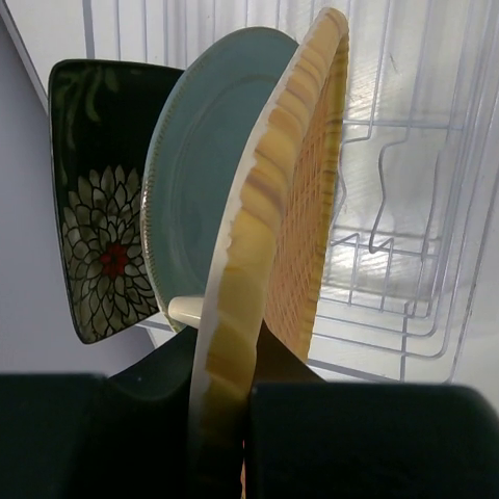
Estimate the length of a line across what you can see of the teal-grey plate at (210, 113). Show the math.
Actual size ≈ 16.1 cm
Edges: (152, 282), (248, 28)
Size in the image = √((248 - 152)² + (282 - 28)²) = 272 px
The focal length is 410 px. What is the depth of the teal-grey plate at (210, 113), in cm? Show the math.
Distance from the camera = focal length × actual size / size in the image = 410 × 16.1 / 272 = 24.3 cm
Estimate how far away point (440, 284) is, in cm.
38.2
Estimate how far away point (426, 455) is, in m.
0.030
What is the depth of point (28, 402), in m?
0.032
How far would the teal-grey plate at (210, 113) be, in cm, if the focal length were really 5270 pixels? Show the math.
Distance from the camera = focal length × actual size / size in the image = 5270 × 16.1 / 272 = 311.9 cm
